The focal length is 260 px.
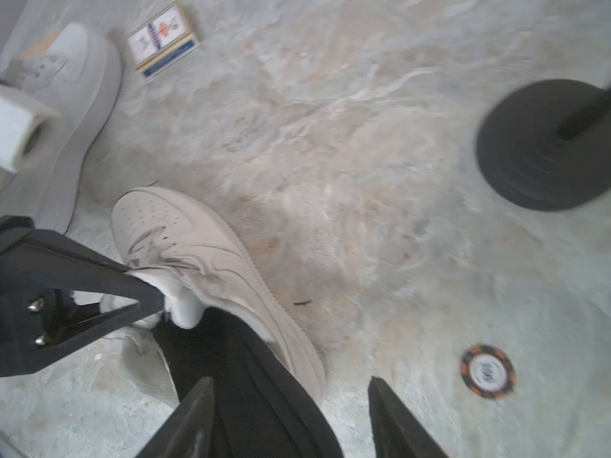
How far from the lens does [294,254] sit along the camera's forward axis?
0.274 meters

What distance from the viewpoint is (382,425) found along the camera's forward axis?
77 millimetres

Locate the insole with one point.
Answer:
(243, 377)

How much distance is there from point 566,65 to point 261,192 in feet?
1.074

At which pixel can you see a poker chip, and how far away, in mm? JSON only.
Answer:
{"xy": [487, 371], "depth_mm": 226}

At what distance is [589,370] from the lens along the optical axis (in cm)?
22.0

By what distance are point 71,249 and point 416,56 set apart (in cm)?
36.4

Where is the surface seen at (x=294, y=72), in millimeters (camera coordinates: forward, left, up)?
(324, 15, 177)

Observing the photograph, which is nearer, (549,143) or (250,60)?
(549,143)

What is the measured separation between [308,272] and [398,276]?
0.290 ft

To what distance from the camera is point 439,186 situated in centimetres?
26.9

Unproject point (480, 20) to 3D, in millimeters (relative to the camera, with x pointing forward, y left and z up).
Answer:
(304, -188, 210)

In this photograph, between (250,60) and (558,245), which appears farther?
(250,60)

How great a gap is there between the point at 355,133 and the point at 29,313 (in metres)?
0.301

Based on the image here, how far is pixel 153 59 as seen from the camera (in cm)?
34.0

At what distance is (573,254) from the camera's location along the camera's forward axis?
0.241 meters

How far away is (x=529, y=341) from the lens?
0.230 meters

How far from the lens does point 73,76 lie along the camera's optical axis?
30.8cm

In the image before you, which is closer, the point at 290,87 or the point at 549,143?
the point at 549,143
